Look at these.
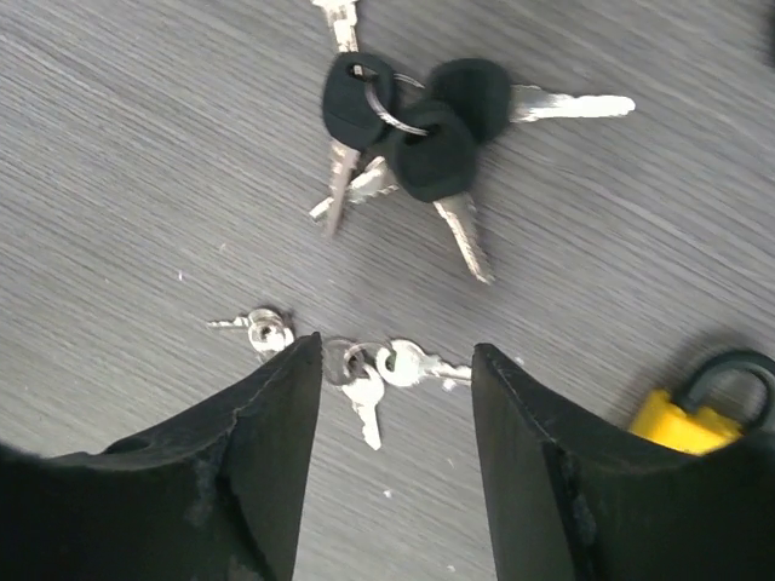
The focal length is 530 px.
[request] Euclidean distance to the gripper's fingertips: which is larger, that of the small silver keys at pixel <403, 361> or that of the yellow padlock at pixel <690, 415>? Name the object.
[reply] the yellow padlock
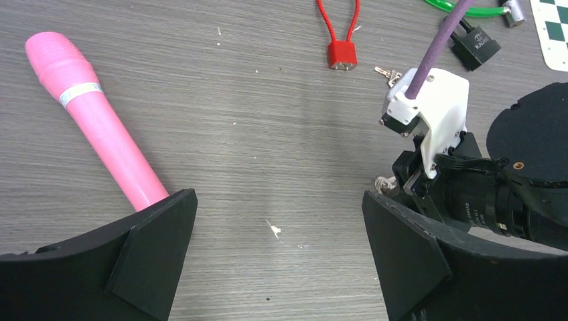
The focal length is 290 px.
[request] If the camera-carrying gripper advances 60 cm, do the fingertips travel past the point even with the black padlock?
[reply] yes
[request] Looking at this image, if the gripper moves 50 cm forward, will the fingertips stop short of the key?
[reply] no
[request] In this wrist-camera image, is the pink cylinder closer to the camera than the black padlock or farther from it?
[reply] closer
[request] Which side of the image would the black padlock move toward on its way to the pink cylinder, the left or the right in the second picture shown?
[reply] left
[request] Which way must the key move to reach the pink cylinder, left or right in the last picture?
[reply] left
